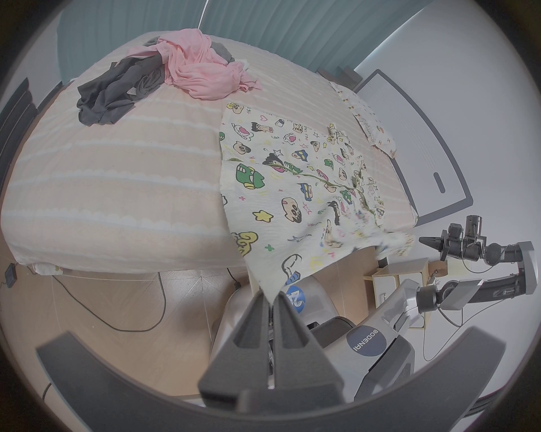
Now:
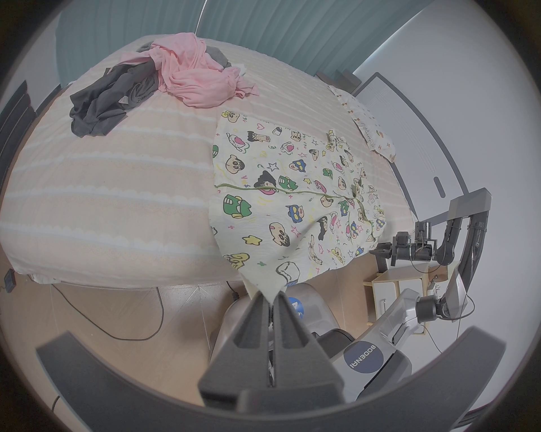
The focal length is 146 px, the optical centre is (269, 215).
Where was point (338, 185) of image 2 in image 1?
[339, 175]
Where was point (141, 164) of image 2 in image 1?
[150, 150]
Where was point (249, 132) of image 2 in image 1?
[253, 123]
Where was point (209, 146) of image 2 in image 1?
[215, 134]
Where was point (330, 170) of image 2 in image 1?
[331, 161]
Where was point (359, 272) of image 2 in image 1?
[360, 267]
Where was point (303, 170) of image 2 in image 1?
[305, 159]
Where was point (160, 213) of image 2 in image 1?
[168, 194]
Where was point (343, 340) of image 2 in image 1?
[345, 327]
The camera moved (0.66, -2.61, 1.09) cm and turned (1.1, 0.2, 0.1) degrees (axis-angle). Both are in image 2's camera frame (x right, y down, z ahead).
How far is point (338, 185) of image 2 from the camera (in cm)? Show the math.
Same point in image 1: (339, 175)
Lens distortion: too large to triangulate
Estimated depth ≈ 41.2 cm
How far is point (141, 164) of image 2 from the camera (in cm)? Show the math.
Same point in image 1: (150, 150)
Lens distortion: too large to triangulate
Estimated depth ≈ 19.9 cm
